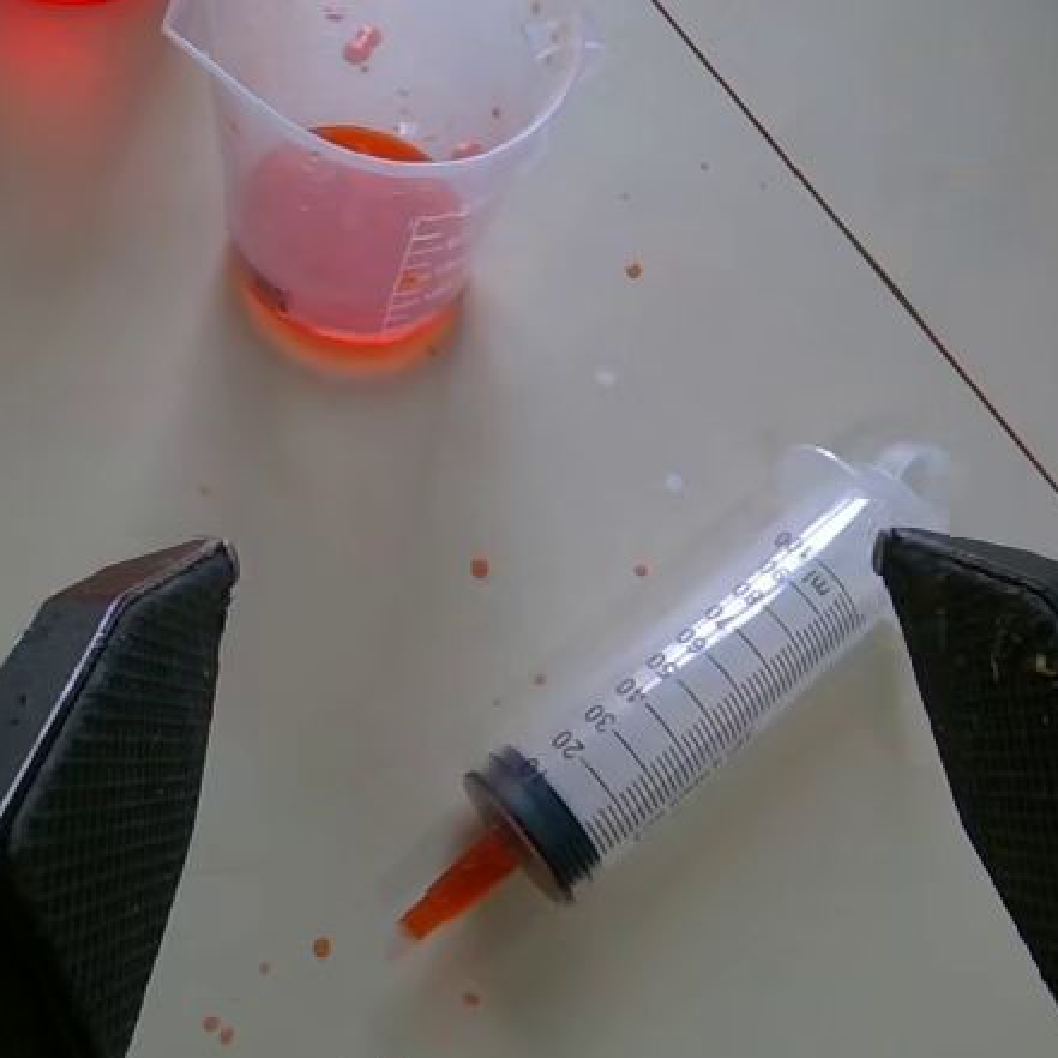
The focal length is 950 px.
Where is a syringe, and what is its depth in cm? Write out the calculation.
Pixel: (567, 800)
Edges: (626, 649), (732, 754)
Apparent size = √((732 - 626)² + (754 - 649)²) = 149 px
Actual size ≈ 3.5 cm
Depth = focal length · actual size / apparent size = 950 · 3.5 / 149 = 22.3 cm
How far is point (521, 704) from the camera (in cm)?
24.0
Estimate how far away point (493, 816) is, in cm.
22.1
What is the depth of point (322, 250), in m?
0.218
